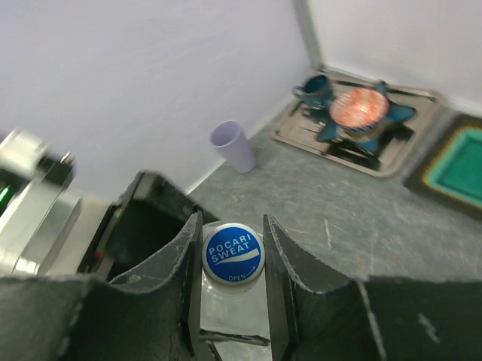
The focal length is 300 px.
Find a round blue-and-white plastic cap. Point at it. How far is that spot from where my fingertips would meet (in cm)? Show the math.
Where the fingertips would meet: at (235, 222), depth ≈ 14.9 cm
Round blue-and-white plastic cap: at (233, 248), depth ≈ 11.6 cm
Forward = object depth − fingertip depth = 11.6 − 14.9 = -3.3 cm
Right of the fingertips ≈ 0.0 cm
Down from the fingertips ≈ 0.6 cm
Distance = √(forward² + right² + down²) = √((-3.3)² + 0.0² + 0.6²) = 3.4 cm
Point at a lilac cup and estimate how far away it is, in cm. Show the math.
Location: (228, 139)
Edge pixels: (219, 123), (244, 172)
Apparent size = √((244 − 219)² + (172 − 123)²) = 55 px
Real size ≈ 14.2 cm
Depth = focal length × real size ÷ apparent size = 300 × 14.2 ÷ 55 = 77.5 cm
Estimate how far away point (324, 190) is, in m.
0.654
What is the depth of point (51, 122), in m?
0.624
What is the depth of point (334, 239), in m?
0.580
